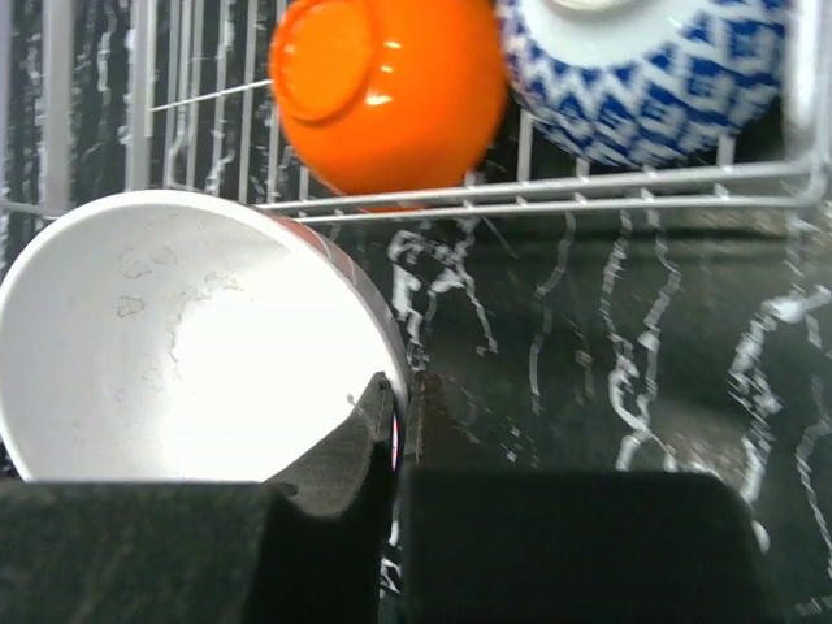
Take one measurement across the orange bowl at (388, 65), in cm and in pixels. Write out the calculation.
Real size ≈ 9.9 cm
Edges: (276, 97), (506, 97)
Size in the image = 506 - 276 = 230 px
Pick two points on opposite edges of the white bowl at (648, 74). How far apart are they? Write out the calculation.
Real size ≈ 8.9 cm
Edges: (512, 83), (779, 83)
Size in the image = 779 - 512 = 267 px
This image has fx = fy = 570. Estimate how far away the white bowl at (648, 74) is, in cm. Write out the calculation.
Depth = focal length × real size / size in the image = 570 × 8.9 / 267 = 19.0 cm
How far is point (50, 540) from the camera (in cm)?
3.1
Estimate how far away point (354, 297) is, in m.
0.125
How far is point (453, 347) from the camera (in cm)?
31.6
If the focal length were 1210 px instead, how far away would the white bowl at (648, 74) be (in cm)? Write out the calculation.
Depth = focal length × real size / size in the image = 1210 × 8.9 / 267 = 40.3 cm
